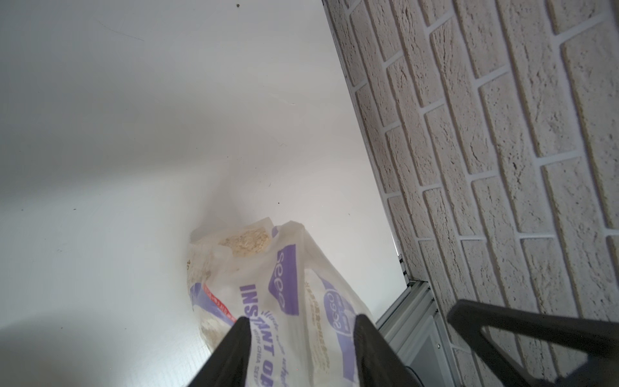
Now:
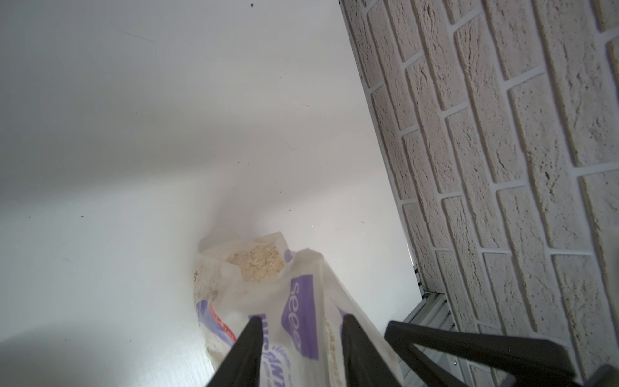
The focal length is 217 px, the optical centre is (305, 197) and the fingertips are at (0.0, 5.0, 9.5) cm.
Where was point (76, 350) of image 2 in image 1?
[72, 337]
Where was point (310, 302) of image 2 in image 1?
[293, 267]
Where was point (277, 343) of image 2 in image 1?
[265, 309]
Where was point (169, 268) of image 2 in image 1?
[162, 258]
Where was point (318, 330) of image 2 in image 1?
[298, 290]
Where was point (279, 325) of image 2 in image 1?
[266, 292]
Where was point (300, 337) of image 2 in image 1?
[284, 298]
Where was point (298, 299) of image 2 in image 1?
[282, 266]
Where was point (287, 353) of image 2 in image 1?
[274, 316]
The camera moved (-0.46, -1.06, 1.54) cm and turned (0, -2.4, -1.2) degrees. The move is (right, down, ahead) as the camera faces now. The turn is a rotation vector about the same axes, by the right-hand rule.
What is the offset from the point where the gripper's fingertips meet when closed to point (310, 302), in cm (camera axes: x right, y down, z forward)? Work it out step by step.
In image 1: (293, 267)
Lens distortion: small
With the camera's turn undone = (293, 267) rotated by (0, 2.4, 1.2) degrees = (301, 267)
Disparity in y = 267 - 302 = -35 px
Pixels from centre = 267 - 197 = 70 px
Depth = (focal length * move down - pixels from centre * move ahead) / disparity = (217 * (-1.06) - 70 * 1.54) / (-35) = (-230.02 - 107.8) / (-35) = -337.82 / (-35) = 9.7 cm
Right of the camera ~ 0.2 cm
Down from the camera ~ 4.4 cm
From the fingertips = (right, down, depth) - fingertips = (0.2, 4.4, 9.7) - (0.0, 5.0, 9.5) = (0.2, -0.6, 0.2) cm
Between the fingers? yes
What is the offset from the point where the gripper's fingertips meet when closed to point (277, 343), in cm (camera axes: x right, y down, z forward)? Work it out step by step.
In image 1: (265, 309)
Lens distortion: small
With the camera's turn undone = (265, 309) rotated by (0, 2.4, 1.2) degrees = (272, 307)
Disparity in y = 307 - 343 = -36 px
Pixels from centre = 307 - 197 = 110 px
Depth = (focal length * move down - pixels from centre * move ahead) / disparity = (217 * (-1.06) - 110 * 1.54) / (-36) = (-230.02 - 169.4) / (-36) = -399.42 / (-36) = 11.1 cm
Right of the camera ~ -1.4 cm
Down from the camera ~ 7.0 cm
From the fingertips = (right, down, depth) - fingertips = (-1.4, 7.0, 11.1) - (0.0, 5.0, 9.5) = (-1.4, 2.0, 1.6) cm
Between the fingers? no
